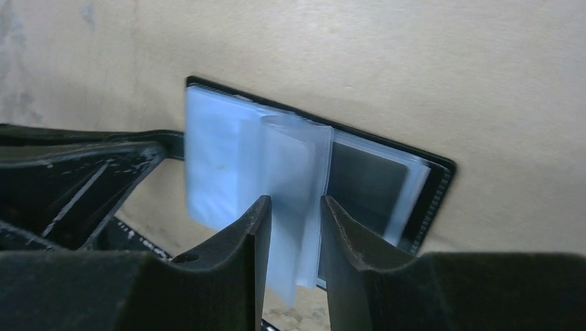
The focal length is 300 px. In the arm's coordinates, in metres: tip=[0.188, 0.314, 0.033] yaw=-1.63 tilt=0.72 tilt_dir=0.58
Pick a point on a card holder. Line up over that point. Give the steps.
Card holder: at (387, 179)
Where the gripper would land: (295, 200)
Gap right in the picture ≈ 0.040 m
Gap up in the picture ≈ 0.012 m
Picture right, in the arm's axes = (cos(yaw), sin(yaw)) = (cos(-1.63), sin(-1.63)) = (-0.059, -0.998)
Picture up, in the arm's axes = (-sin(yaw), cos(yaw)) = (0.998, -0.059)
Move = gap right × picture right + gap up × picture up = 0.040 × (-0.059, -0.998) + 0.012 × (0.998, -0.059) = (0.010, -0.041) m
Goal = tip + move = (0.188, 0.314) + (0.010, -0.041) = (0.198, 0.273) m
Distance to move = √(0.010² + (-0.041)²) = 0.042 m
Already lined up (within 0.02 m)? 0.042 ≥ 0.02, so no
